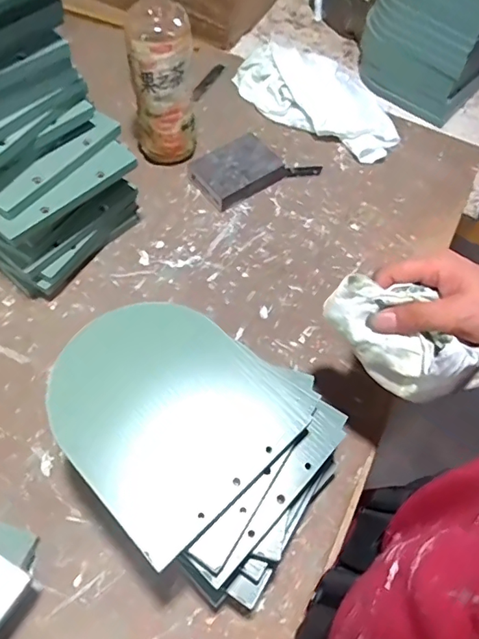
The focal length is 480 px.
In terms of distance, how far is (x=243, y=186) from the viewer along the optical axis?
1.894ft

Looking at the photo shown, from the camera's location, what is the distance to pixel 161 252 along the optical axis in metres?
0.546

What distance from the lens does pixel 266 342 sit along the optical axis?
49.9cm

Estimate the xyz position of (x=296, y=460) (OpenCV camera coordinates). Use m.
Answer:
(0.043, 0.106, 0.363)

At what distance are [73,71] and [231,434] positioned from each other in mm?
347

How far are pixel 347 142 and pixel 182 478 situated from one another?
50.8 centimetres

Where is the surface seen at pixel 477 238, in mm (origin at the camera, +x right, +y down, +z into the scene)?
(833, -283, 1687)

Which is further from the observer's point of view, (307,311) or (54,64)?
(307,311)

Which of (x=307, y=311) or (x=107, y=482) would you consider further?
(x=307, y=311)

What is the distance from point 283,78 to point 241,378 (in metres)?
0.482

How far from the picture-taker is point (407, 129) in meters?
0.678

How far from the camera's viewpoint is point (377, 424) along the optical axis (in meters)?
0.456

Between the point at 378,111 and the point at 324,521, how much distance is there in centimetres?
54.3

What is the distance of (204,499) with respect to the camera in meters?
0.325

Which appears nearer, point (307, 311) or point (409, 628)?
point (409, 628)

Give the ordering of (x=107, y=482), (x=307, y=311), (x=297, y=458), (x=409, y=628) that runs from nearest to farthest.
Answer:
(x=409, y=628)
(x=107, y=482)
(x=297, y=458)
(x=307, y=311)

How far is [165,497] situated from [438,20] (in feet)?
2.193

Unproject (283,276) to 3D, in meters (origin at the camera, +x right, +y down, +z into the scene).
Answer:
(0.050, -0.048, 0.540)

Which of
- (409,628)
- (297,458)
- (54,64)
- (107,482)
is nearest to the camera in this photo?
(409,628)

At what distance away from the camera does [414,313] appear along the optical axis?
0.344 meters

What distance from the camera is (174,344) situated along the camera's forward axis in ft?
1.218

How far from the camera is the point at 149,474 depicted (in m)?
0.333

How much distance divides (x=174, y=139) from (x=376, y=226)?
26.7 centimetres
